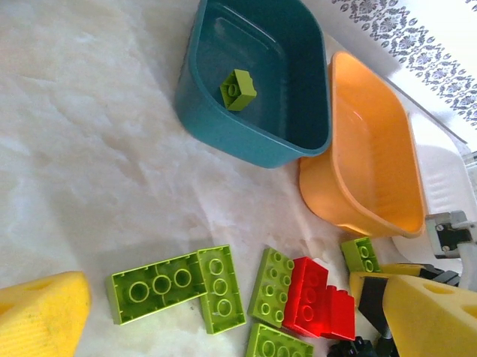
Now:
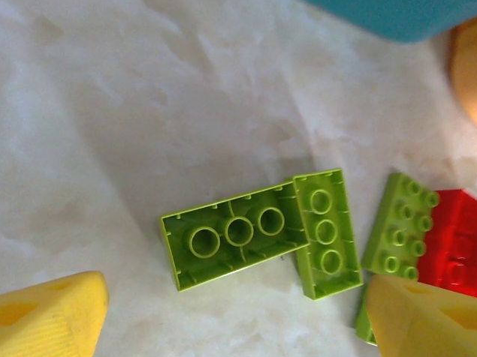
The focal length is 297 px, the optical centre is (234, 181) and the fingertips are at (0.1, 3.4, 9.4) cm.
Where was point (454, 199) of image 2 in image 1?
[302, 263]
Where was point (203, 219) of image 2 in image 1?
[138, 277]
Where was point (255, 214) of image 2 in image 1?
[172, 273]
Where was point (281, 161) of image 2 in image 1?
[191, 241]
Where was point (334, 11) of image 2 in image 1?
[224, 149]
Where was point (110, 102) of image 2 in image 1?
[79, 203]
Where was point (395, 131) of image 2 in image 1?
[266, 221]
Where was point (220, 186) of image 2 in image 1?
[150, 258]
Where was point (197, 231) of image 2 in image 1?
[134, 284]
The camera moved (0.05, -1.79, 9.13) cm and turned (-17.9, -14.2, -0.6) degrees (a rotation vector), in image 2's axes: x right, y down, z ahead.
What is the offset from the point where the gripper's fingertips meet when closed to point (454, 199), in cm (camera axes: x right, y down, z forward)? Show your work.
Same point in image 1: (302, 263)
Lens distortion: small
Without the rotation = (302, 263) rotated by (17.9, 14.2, 0.6) degrees = (382, 172)
Shift in x = 382 - 454 = -72 px
Pixels from centre = 382 - 234 = 148 px
Depth = (focal length × move right - pixels from centre × move ahead) / shift = (297 × 0.05 - 148 × 9.13) / (-72) = (14.85 - 1351.24) / (-72) = -1336.39 / (-72) = 18.6 cm
Right of the camera ≈ 14.0 cm
Down from the camera ≈ 1.2 cm
Offset = (right, down, depth) - fingertips = (14.0, 1.2, 18.6) - (0.1, 3.4, 9.4) = (13.9, -2.2, 9.2) cm
Between the fingers? no
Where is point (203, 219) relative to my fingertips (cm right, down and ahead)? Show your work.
Same point in image 1: (138, 277)
Lens distortion: small
Without the rotation = (138, 277) rotated by (17.9, 14.2, 0.6) degrees = (217, 178)
Shift in y = 178 - 219 = -41 px
Pixels from centre = 178 - 181 = -3 px
Depth = (focal length × move down - pixels from centre × move ahead) / shift = (297 × (-1.79) - (-3) × 9.13) / (-41) = (-531.63 - (-27.39)) / (-41) = -504.24 / (-41) = 12.3 cm
Right of the camera = (x - centre x) × depth / focal length = (203 - 234) × 12.3 / 297 = -1.3 cm
Down from the camera = (y - centre y) × depth / focal length = (219 - 181) × 12.3 / 297 = 1.6 cm
Offset = (right, down, depth) - fingertips = (-1.3, 1.6, 12.3) - (0.1, 3.4, 9.4) = (-1.4, -1.8, 2.9) cm
Between the fingers? no
